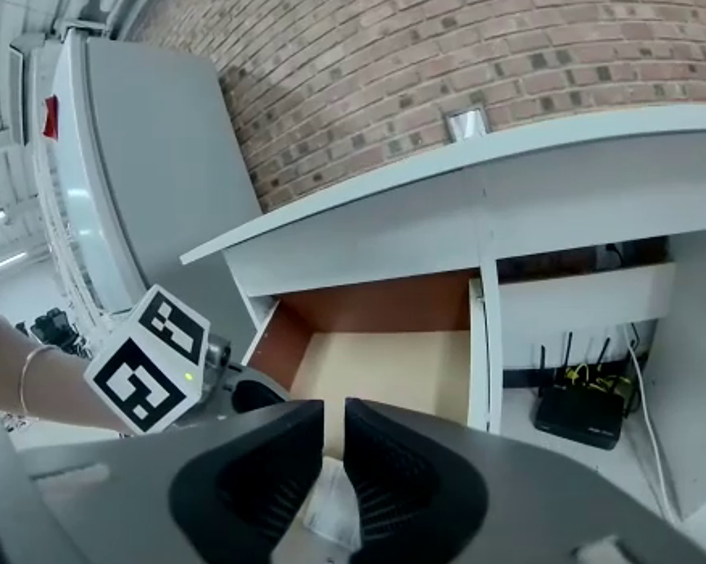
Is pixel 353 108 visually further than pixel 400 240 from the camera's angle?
Yes

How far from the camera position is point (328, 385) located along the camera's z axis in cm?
35.1

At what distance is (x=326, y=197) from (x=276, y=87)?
886 mm

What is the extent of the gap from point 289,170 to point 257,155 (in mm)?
173

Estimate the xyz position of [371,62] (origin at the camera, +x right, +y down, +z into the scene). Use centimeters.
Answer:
(6.6, -65.0, 57.8)

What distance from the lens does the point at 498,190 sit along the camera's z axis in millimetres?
167

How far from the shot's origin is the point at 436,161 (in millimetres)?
121

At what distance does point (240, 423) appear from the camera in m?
0.075

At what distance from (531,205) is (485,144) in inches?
3.54

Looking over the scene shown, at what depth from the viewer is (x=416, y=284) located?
0.272 m

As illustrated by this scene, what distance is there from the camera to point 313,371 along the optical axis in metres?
0.381

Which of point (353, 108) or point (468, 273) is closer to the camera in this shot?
point (468, 273)

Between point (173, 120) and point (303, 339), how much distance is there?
77.2cm

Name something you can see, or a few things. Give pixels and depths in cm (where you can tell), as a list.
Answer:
- black router (582, 413)
- grey cabinet (147, 187): 49.3 cm

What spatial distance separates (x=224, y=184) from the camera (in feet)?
2.400

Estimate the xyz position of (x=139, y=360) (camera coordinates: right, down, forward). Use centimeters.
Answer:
(-13.1, 4.9, 11.5)

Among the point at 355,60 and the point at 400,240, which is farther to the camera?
the point at 355,60

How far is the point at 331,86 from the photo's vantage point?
2.139ft
